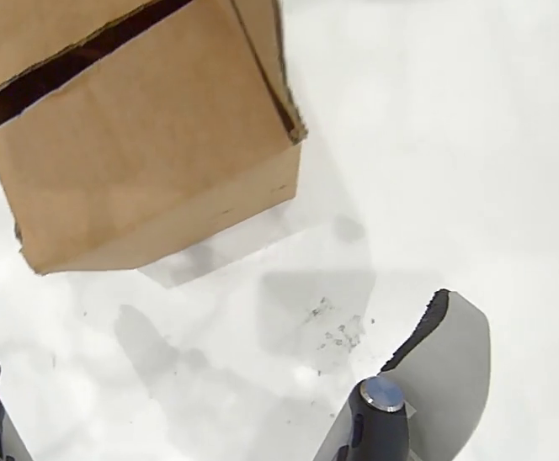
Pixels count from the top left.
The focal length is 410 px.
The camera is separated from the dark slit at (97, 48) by 0.102 metres.
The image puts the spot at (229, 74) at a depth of 0.097 metres.
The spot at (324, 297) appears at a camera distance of 0.175 metres.
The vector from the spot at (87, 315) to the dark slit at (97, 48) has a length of 0.126 metres.
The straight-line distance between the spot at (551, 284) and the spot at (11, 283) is 0.240 metres.
